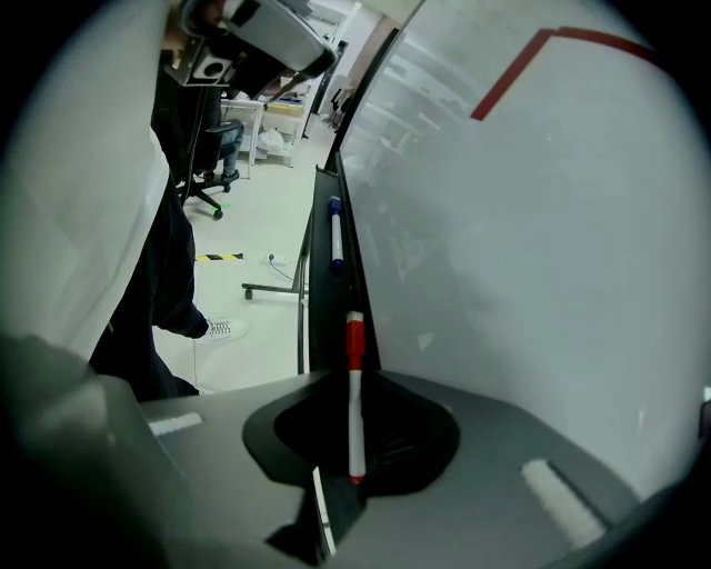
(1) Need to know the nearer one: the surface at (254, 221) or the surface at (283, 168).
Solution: surface at (254, 221)
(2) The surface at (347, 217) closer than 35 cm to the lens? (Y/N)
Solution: Y
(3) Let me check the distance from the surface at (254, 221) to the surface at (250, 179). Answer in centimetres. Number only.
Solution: 57.2
